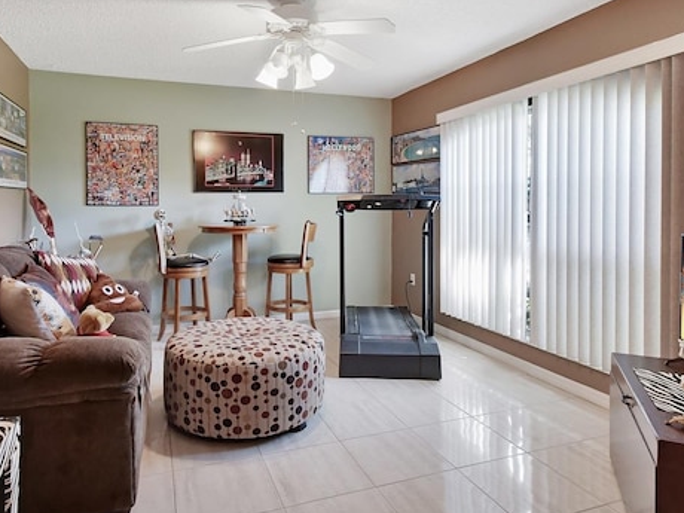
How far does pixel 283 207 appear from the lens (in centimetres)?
527

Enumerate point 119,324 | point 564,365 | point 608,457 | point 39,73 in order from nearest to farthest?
1. point 608,457
2. point 119,324
3. point 564,365
4. point 39,73

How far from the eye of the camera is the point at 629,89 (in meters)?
2.90

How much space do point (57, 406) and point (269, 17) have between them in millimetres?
2267

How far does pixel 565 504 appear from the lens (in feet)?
6.61

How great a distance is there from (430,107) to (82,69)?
3.12m

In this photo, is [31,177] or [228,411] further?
[31,177]

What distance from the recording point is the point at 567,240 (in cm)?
334

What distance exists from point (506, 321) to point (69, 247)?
151 inches

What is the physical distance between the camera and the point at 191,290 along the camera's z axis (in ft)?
16.1

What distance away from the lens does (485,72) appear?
4.11m

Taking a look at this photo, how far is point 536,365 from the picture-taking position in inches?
144

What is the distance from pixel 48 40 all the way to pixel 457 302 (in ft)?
12.5

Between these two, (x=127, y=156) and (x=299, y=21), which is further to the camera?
(x=127, y=156)

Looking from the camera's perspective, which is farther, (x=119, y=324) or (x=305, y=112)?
(x=305, y=112)

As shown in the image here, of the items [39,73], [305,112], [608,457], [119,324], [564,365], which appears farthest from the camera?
[305,112]

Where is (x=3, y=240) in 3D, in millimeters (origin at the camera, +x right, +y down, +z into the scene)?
(-2458, -118, 3606)

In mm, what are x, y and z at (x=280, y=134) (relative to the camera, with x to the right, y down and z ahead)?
(-635, -1238, 5211)

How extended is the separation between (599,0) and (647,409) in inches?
95.5

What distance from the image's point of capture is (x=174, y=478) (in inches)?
86.2

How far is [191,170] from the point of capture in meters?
4.92

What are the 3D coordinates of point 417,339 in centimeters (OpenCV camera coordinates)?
(57, 63, 385)

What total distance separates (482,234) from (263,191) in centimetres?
223
